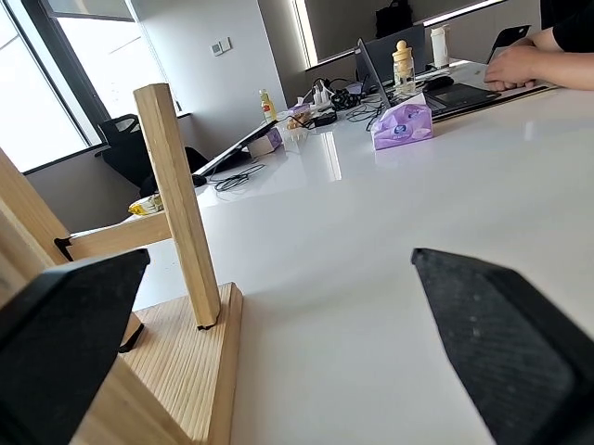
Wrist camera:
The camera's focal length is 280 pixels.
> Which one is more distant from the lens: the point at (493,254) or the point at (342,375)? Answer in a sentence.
The point at (493,254) is further.
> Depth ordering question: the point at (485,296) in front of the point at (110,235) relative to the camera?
yep
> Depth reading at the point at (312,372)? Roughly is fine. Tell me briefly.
Close to 220 millimetres.
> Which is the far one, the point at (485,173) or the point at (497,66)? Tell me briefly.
the point at (497,66)
